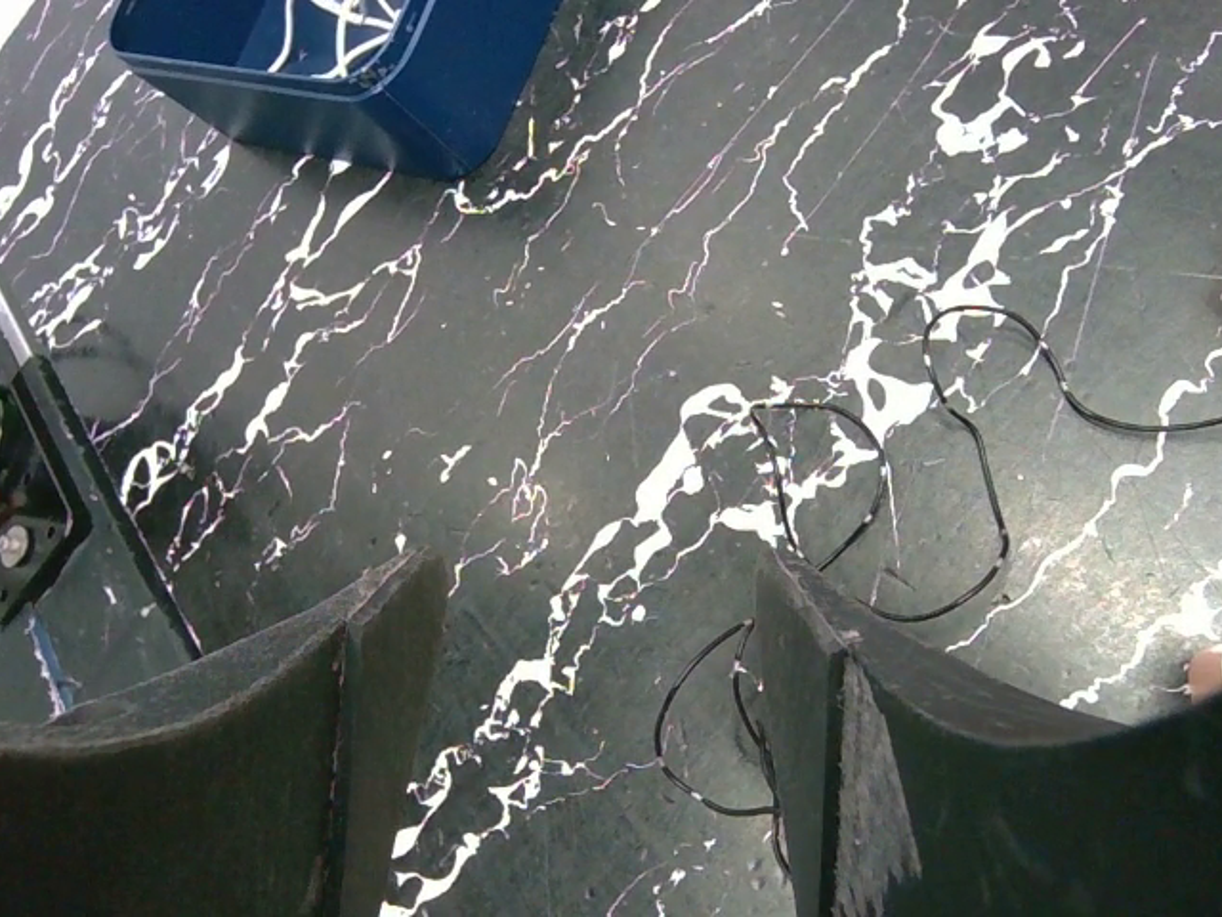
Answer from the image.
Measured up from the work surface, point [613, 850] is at 0cm.
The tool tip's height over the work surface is 10cm.
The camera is 23cm above the work surface.
